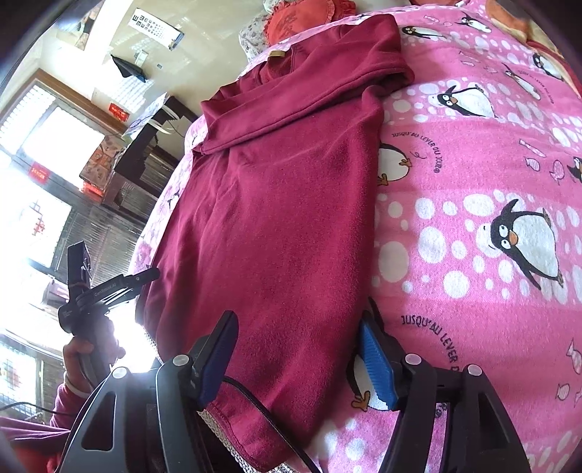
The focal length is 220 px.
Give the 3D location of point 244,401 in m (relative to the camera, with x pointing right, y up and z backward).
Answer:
(-0.033, -0.096, -0.127)

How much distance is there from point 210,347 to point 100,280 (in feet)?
8.435

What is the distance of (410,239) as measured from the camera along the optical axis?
0.372 feet

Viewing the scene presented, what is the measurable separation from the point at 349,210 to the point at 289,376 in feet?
0.340

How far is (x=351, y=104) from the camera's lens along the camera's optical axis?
18.0 cm

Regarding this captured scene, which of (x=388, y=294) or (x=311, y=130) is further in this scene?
(x=311, y=130)

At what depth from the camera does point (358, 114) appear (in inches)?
6.57

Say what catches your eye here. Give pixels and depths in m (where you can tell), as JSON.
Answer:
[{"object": "red cushion", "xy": [294, 22]}, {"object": "pink blanket", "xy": [473, 181], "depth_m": 0.097}, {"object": "eye chart", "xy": [156, 26]}]

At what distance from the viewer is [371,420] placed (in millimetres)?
84

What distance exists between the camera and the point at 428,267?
0.334ft

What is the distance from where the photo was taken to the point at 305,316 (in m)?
0.129

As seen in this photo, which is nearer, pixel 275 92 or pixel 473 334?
pixel 473 334

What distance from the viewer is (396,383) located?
0.214 ft

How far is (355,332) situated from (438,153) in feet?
0.422

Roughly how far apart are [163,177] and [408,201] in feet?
8.884

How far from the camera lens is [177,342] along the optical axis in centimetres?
19.8

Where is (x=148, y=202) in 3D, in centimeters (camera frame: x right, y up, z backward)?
(-148.1, 57.5, -190.5)

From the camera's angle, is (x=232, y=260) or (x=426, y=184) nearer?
(x=426, y=184)
